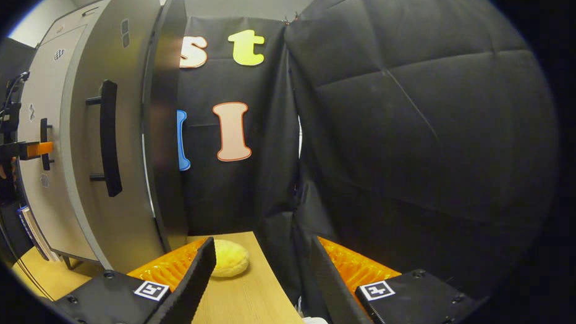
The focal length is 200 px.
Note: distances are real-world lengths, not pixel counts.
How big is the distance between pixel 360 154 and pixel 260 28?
96.4 centimetres

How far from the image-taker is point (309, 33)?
74.7 centimetres

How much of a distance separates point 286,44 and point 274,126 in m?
0.558

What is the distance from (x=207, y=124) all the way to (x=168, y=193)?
1.610 feet

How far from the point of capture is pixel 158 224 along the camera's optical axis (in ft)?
1.142

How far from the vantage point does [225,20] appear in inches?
31.91

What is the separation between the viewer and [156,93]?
34.9 cm

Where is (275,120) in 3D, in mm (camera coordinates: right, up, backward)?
(-58, 238, -972)

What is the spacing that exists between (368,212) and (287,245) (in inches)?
19.20

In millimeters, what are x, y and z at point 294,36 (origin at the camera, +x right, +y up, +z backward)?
(58, 753, -860)

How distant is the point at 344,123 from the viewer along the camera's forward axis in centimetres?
66.8

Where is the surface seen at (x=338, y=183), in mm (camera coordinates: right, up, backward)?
(198, -95, -753)

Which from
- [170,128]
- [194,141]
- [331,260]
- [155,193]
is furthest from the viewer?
[194,141]

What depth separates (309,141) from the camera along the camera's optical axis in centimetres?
91.6

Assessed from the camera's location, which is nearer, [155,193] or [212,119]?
[155,193]

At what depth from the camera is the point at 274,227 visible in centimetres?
96.1

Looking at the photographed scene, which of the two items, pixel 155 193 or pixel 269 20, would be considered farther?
pixel 269 20

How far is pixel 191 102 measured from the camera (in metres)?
0.782

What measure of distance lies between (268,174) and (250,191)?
12.7cm

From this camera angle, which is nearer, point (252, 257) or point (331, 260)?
point (331, 260)

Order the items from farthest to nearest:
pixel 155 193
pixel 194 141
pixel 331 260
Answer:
pixel 194 141, pixel 155 193, pixel 331 260

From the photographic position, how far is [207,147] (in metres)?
0.838

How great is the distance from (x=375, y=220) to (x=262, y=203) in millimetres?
568
